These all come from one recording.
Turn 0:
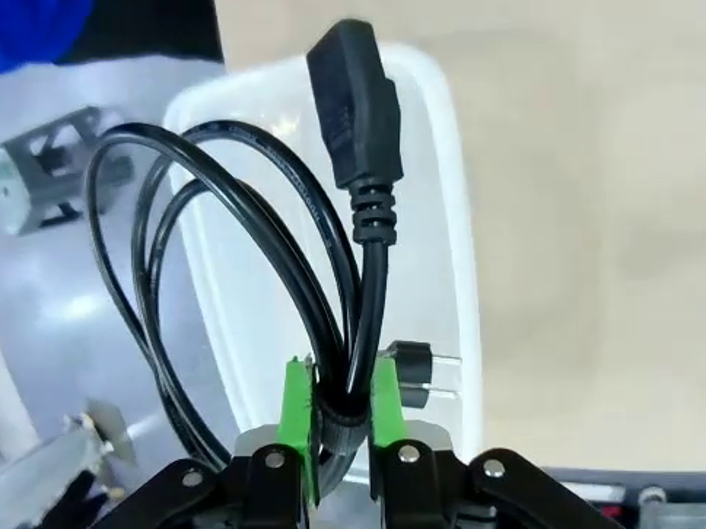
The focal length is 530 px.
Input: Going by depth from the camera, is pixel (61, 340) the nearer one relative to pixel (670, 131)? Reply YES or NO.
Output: NO
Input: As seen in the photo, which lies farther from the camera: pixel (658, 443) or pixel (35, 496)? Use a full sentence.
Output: From the camera's viewpoint, the farther of pixel (658, 443) and pixel (35, 496) is pixel (35, 496).
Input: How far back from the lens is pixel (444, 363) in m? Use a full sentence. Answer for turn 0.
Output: Pixel (444, 363) sits 0.46 metres from the camera.
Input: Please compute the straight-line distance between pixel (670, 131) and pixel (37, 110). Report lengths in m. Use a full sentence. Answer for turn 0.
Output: A string stretched from pixel (670, 131) to pixel (37, 110) would measure 2.24 metres.
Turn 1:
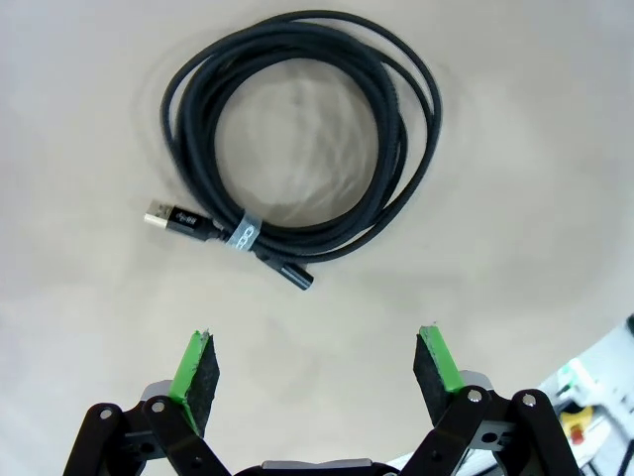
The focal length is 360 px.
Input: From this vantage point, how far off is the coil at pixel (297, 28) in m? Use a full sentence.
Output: As far as I can tell, the coil at pixel (297, 28) is 0.13 metres from the camera.
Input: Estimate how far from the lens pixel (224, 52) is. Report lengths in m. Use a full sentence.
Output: The z-distance from the camera to pixel (224, 52) is 0.14 metres.
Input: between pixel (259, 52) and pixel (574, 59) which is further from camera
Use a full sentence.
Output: Of pixel (259, 52) and pixel (574, 59), the more remote from the camera is pixel (574, 59).
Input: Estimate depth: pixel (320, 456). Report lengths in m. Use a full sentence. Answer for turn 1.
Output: The camera is separated from pixel (320, 456) by 0.30 metres.
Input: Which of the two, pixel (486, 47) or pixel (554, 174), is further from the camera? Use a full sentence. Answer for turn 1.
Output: When pixel (486, 47) and pixel (554, 174) are compared by camera distance, the farther is pixel (554, 174).
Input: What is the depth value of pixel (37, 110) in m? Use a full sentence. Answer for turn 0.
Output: Pixel (37, 110) has a depth from the camera of 1.86 metres.
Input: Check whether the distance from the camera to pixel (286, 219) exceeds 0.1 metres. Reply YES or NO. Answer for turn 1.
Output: YES
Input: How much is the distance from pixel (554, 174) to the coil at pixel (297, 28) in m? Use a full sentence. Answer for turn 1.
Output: The segment joining pixel (554, 174) and the coil at pixel (297, 28) has a length of 0.20 metres.
